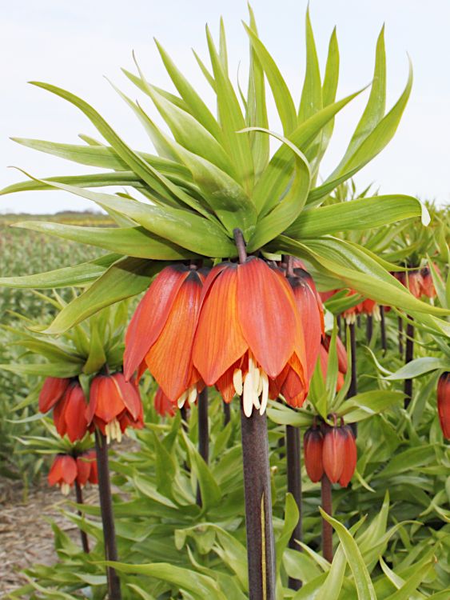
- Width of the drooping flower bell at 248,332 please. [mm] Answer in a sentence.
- My estimate is 43 mm.
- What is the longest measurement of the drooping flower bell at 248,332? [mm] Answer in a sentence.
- I'd say 63 mm.
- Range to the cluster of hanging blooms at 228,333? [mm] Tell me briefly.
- About 394 mm from the camera.
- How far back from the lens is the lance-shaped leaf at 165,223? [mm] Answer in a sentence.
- It's roughly 387 mm from the lens.
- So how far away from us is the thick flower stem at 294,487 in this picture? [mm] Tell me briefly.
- Roughly 690 mm from the viewpoint.
